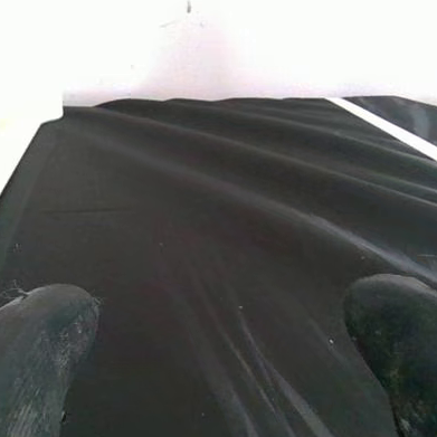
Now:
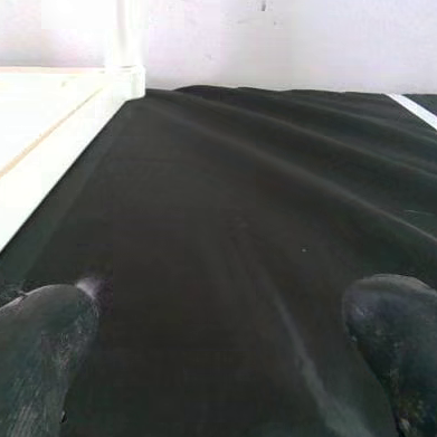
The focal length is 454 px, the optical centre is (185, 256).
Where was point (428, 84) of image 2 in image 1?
[364, 85]
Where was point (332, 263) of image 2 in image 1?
hidden
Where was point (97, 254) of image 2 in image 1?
hidden
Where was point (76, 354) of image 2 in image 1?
on the gripper
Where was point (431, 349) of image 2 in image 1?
on the gripper
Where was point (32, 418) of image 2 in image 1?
on the gripper
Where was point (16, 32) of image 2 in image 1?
out of view
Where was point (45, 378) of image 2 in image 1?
on the gripper
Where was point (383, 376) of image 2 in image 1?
on the gripper
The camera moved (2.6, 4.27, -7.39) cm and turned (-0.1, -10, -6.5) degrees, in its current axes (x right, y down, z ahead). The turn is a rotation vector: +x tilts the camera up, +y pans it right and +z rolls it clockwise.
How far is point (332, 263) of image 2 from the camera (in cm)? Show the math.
Same point in image 1: hidden, so can't triangulate
Depth by eye ≈ 26.1 cm
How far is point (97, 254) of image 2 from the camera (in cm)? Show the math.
Same point in image 1: hidden, so can't triangulate
Depth by eye ≈ 27.1 cm
